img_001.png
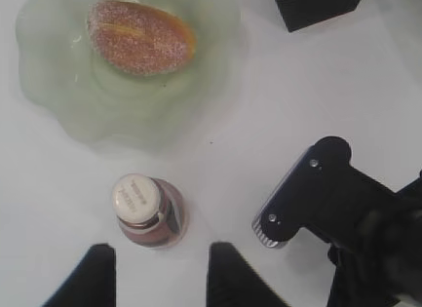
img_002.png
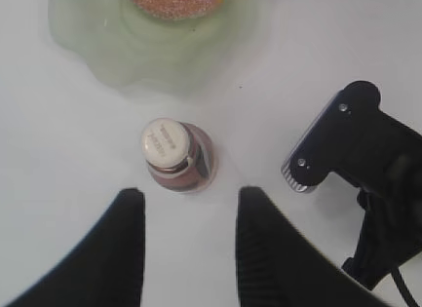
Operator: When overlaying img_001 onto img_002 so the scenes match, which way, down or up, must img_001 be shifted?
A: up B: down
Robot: A
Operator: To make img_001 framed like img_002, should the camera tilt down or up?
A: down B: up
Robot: A
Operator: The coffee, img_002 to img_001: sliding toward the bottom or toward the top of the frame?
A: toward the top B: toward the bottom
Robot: B
